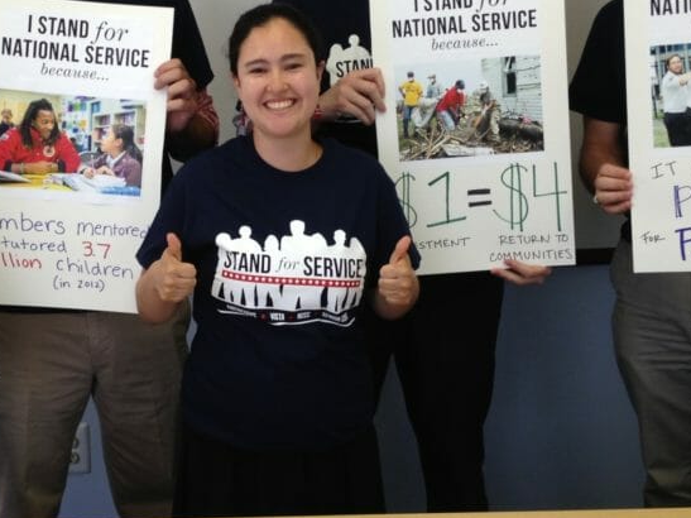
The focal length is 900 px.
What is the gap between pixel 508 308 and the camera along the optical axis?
8.96ft

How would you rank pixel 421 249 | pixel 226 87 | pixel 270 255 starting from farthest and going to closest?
pixel 226 87 → pixel 421 249 → pixel 270 255

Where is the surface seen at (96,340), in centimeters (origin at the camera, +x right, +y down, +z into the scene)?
(-55, 18, 197)

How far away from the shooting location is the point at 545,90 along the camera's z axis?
1.91m

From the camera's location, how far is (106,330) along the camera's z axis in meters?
1.97

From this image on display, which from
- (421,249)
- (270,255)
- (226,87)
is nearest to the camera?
(270,255)

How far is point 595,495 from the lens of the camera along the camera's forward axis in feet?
9.43

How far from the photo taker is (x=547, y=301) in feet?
8.99

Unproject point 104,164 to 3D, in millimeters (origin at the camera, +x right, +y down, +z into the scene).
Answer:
(-493, -192, 1798)

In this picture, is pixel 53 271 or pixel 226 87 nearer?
pixel 53 271

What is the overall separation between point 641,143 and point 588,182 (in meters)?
0.21

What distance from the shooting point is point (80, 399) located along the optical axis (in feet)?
6.57

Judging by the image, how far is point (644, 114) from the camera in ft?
6.10

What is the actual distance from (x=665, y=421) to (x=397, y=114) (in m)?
0.94

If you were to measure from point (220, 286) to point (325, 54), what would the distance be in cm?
62

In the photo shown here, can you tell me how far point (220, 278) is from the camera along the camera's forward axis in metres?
1.64

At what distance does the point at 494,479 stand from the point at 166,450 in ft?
3.77

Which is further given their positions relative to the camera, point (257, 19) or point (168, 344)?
point (168, 344)

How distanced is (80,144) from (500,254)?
0.91 m

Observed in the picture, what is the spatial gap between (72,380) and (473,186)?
969 mm

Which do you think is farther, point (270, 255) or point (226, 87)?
point (226, 87)

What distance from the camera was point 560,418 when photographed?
2818 mm

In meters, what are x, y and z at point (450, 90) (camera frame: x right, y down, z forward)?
(0.22, -0.35, 1.88)
